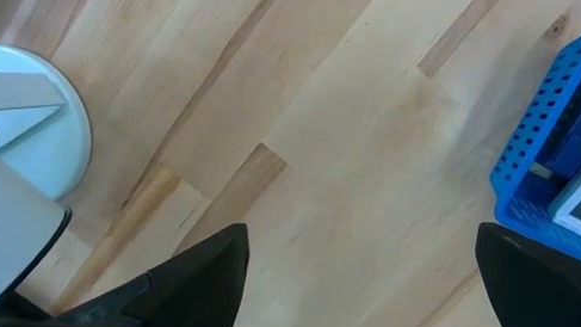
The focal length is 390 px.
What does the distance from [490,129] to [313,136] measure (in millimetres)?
110

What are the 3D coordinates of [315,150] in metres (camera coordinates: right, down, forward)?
(0.016, -0.008, 0.246)

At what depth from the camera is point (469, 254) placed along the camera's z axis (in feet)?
0.805

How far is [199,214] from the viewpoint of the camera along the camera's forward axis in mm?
267

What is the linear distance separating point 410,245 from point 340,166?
7.1 cm

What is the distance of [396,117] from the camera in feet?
0.767

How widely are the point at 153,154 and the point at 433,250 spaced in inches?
7.68

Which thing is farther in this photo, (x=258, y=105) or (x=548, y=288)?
(x=258, y=105)

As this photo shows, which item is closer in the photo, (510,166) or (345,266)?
(510,166)

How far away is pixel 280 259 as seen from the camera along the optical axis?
0.266 metres

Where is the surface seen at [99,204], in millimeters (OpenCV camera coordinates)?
(-129, 28, 276)

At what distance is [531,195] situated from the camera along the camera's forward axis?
21.8cm

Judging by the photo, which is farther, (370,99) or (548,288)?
(370,99)

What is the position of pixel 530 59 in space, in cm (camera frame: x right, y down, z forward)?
(14.2, -6.2, 21.5)

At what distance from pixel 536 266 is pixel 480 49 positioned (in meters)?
0.179

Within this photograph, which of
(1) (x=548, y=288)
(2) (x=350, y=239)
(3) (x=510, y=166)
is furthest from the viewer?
(2) (x=350, y=239)

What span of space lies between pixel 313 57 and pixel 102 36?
13.0 cm

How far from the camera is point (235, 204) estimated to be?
0.262 metres

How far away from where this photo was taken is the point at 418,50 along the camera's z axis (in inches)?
8.81

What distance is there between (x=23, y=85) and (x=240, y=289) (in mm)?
190

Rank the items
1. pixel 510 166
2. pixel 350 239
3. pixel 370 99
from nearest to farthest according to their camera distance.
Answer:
pixel 510 166 < pixel 370 99 < pixel 350 239

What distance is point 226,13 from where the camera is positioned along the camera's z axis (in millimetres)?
235

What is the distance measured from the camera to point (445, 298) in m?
0.255
